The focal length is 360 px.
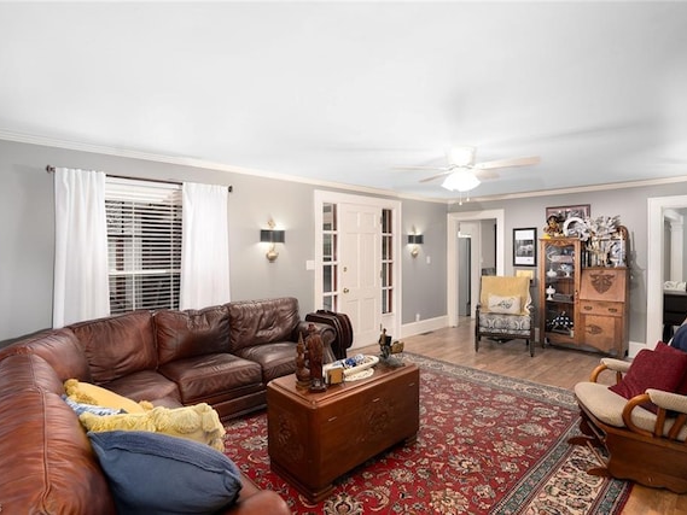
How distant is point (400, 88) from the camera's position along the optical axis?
7.14ft

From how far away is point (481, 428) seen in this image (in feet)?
9.57

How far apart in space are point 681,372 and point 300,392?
2456 mm

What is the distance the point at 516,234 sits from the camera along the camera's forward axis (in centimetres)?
603

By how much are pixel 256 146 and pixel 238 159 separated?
579mm

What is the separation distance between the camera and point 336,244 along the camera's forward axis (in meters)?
5.15

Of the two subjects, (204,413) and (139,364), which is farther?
(139,364)

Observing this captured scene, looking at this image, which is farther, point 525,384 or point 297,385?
point 525,384

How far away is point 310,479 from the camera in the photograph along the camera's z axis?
6.72ft

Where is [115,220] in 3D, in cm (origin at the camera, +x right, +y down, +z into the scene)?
(-220, -36, 340)

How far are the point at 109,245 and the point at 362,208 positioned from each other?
130 inches

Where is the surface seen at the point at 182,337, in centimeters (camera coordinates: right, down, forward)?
(-149, 73, 327)

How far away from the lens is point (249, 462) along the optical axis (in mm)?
2436

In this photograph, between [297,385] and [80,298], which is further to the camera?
[80,298]

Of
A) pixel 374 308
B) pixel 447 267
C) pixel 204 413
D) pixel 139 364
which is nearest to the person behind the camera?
pixel 204 413

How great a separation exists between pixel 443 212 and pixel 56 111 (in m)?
5.78

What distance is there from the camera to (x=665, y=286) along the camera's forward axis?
5.53 meters

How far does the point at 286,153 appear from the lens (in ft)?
11.7

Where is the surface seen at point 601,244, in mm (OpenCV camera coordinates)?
(3605, -187, 5055)

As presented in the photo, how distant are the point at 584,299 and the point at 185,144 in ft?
17.8

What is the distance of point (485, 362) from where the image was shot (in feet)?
15.3

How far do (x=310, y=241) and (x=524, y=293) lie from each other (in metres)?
3.24

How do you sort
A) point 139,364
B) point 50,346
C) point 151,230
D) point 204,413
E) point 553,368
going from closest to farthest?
point 204,413, point 50,346, point 139,364, point 151,230, point 553,368
